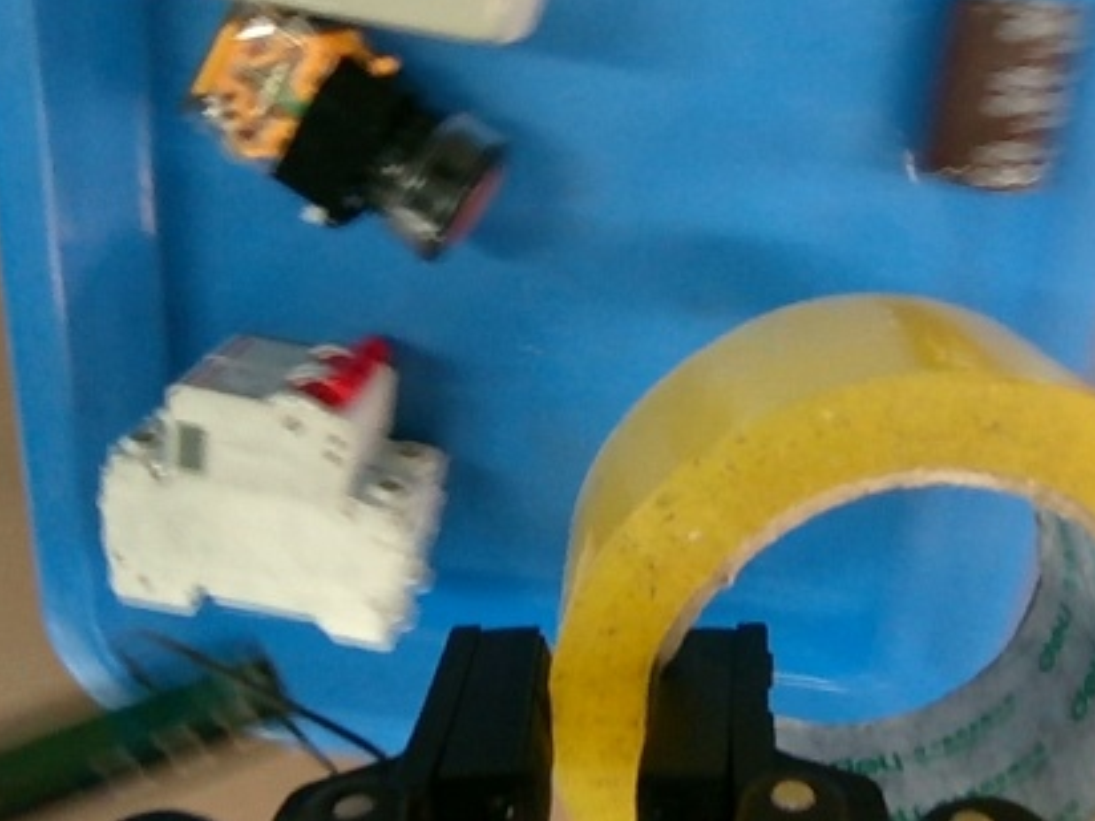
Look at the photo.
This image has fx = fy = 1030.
Prompt: Does the white breaker near x=267, y=498 fit in 0.2 metres of space side to side?
[1] Yes
[2] No
Response: [1]

